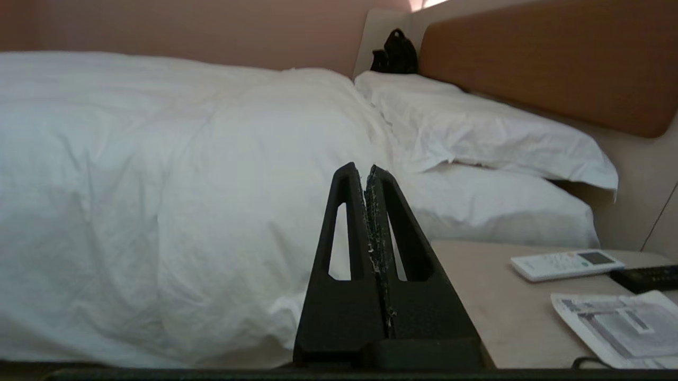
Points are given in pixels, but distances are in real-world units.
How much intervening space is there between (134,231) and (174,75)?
3.218 feet

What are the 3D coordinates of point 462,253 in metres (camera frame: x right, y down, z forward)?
(0.200, 0.105, 0.566)

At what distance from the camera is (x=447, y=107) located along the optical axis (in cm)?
84.8

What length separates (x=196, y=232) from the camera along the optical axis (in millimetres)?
512

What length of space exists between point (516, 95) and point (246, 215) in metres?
0.933

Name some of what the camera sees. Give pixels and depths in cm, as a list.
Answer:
- dark remote (646, 277): 52.4 cm
- printed sheet (620, 326): 40.6 cm
- white remote (567, 262): 53.9 cm

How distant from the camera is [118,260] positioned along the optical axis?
565 millimetres

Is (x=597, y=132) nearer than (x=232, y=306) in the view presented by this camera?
No

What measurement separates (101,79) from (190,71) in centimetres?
44.2

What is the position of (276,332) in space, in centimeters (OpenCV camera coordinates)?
(-9.4, 20.7, 49.6)

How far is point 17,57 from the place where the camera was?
1276mm

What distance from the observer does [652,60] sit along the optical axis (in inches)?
26.01

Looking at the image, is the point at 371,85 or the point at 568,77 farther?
the point at 371,85

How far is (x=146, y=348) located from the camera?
598 millimetres

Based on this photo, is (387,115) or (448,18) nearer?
(387,115)

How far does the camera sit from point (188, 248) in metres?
0.507

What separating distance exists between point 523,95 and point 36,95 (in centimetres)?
127.2

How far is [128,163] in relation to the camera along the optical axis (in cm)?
58.5
